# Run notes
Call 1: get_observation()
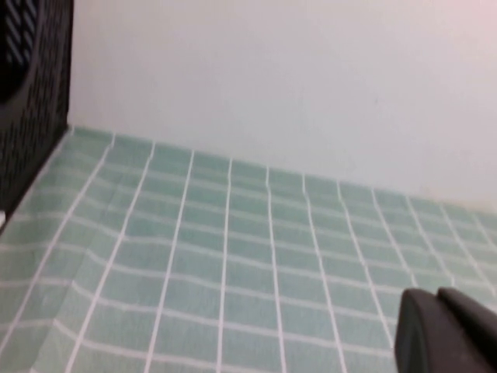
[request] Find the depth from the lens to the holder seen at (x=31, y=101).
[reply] 39.2 cm
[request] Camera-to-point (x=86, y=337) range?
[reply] 30.8 cm
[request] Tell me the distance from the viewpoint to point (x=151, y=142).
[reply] 54.7 cm
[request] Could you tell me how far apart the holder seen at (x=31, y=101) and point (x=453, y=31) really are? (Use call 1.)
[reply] 42.0 cm
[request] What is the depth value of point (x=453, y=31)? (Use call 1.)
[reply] 49.7 cm
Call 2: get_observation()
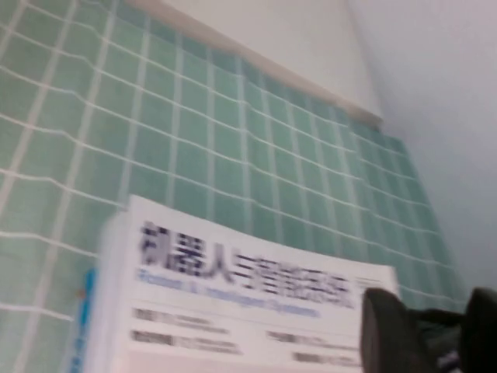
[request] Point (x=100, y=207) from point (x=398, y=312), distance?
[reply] 28.8 cm
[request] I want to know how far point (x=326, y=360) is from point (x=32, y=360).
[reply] 19.2 cm
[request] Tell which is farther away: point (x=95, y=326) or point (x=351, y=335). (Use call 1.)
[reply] Point (x=351, y=335)
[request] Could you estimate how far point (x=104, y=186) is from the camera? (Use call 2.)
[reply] 36.3 cm
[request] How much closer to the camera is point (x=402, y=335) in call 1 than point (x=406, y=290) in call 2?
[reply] 40.7 cm
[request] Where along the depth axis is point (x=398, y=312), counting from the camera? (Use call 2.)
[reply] 9.8 cm
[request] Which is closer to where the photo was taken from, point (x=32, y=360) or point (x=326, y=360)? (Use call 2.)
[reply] Point (x=32, y=360)
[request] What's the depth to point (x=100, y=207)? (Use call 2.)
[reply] 35.0 cm
